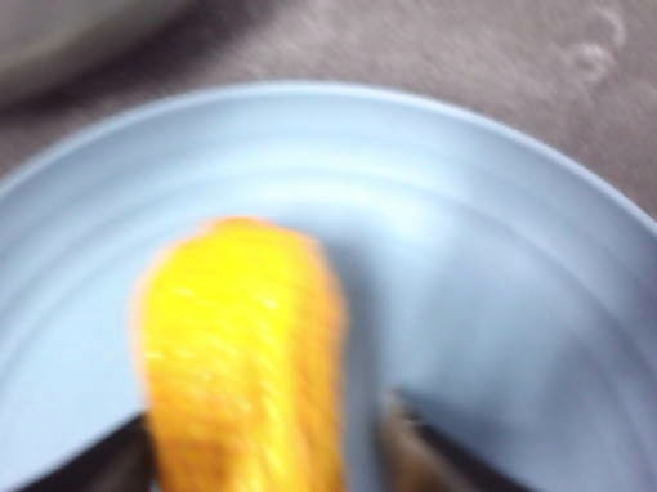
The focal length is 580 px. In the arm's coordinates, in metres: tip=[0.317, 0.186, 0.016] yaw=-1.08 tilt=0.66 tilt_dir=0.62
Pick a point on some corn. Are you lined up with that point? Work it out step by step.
Corn: pixel (241, 414)
Going straight down, the gripper lands at: (277, 419)
Offset right in the picture ~ -0.004 m
Offset up in the picture ~ -0.003 m
Picture right, in the arm's axes = (cos(yaw), sin(yaw)) = (cos(-1.08), sin(-1.08)) = (0.471, -0.882)
Picture up, in the arm's axes = (-sin(yaw), cos(yaw)) = (0.882, 0.471)
Move = offset right * picture right + offset up * picture up = -0.004 * (0.471, -0.882) + (-0.003) * (0.882, 0.471) = (-0.005, 0.002) m
Goal = tip + move = (0.317, 0.186) + (-0.005, 0.002) = (0.312, 0.188) m
Distance to move = sqrt((-0.005)**2 + 0.002**2) = 0.005 m
Lined up (within 0.02 m)? 0.005 < 0.02, so yes
